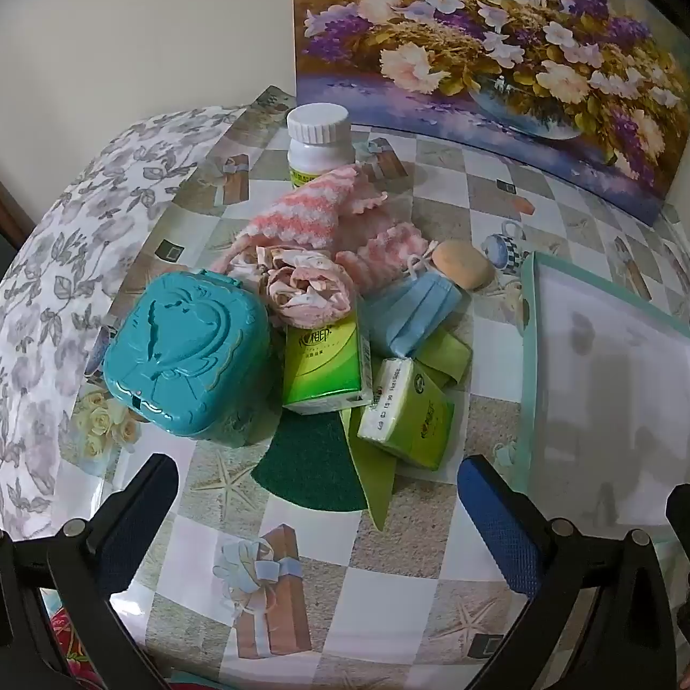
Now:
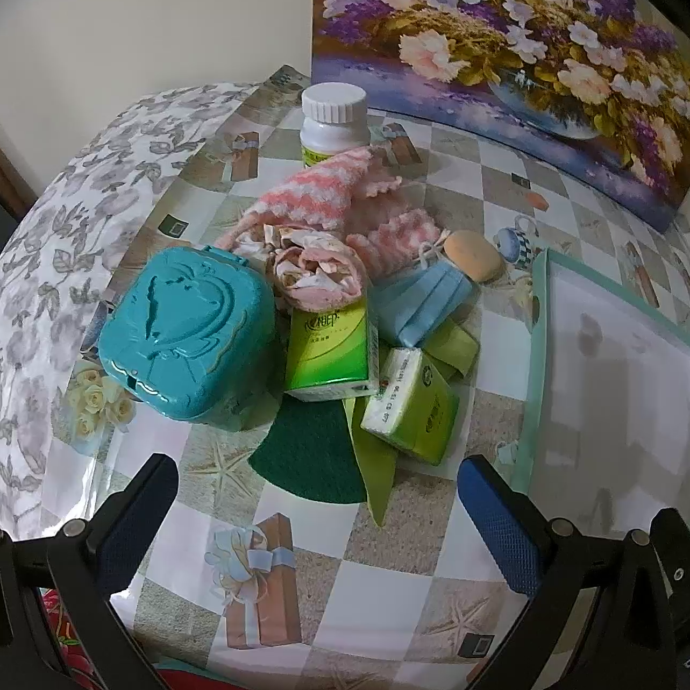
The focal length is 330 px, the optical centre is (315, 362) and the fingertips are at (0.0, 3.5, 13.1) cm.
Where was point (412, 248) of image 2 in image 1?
[401, 261]
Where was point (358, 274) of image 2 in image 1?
[346, 289]
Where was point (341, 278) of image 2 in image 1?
[331, 294]
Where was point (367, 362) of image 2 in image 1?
[360, 374]
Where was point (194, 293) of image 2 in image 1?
[192, 316]
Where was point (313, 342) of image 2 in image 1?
[307, 357]
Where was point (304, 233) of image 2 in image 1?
[295, 253]
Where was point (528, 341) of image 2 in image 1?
[520, 344]
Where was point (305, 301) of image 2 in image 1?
[297, 318]
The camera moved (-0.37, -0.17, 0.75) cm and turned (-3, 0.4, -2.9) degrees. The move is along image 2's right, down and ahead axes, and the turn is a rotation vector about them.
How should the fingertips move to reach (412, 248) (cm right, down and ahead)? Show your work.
In image 1: (401, 261)
Lens distortion: small
With the camera's turn undone = (401, 261) rotated by (3, -0.4, 2.9) degrees = (406, 247)
Disparity in x = 406 − 412 = -6 px, too small to triangulate
Depth ≈ 24.1 cm
Right of the camera ≈ 7.6 cm
Down from the camera ≈ -9.0 cm
Offset = (right, down, depth) − fingertips = (7.6, -9.0, 24.1) − (0.0, 3.5, 13.1) = (7.6, -12.5, 11.0) cm
Between the fingers? no
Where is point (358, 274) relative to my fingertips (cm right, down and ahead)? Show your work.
In image 1: (346, 289)
Lens distortion: small
With the camera's turn undone = (346, 289) rotated by (3, -0.4, 2.9) degrees = (348, 272)
Disparity in x = 348 − 358 = -10 px
Pixels from centre = 348 − 315 = 33 px
Depth = (focal length × move right − pixels from centre × move ahead) ÷ disparity = (330 × (-0.37) − 33 × 0.75) ÷ (-10) = (-122.1 − 24.75) ÷ (-10) = -146.85 ÷ (-10) = 14.7 cm
Right of the camera ≈ 2.0 cm
Down from the camera ≈ -4.1 cm
Offset = (right, down, depth) − fingertips = (2.0, -4.1, 14.7) − (0.0, 3.5, 13.1) = (2.0, -7.6, 1.6) cm
Between the fingers? no
